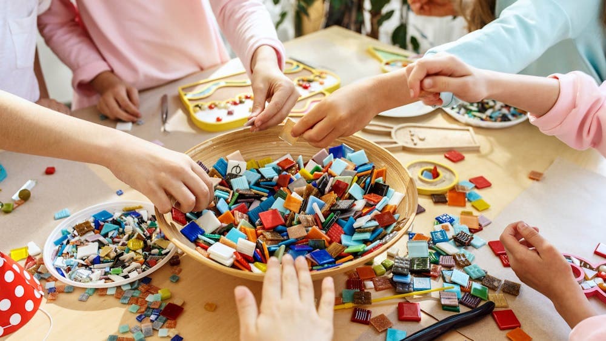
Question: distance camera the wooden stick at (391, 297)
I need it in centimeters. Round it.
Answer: 69 cm

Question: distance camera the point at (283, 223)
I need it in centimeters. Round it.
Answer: 74 cm

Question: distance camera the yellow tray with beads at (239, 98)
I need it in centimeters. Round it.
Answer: 103 cm

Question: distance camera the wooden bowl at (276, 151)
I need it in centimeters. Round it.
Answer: 87 cm

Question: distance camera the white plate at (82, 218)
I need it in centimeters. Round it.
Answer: 78 cm

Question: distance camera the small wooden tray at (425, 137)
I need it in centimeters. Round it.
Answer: 94 cm

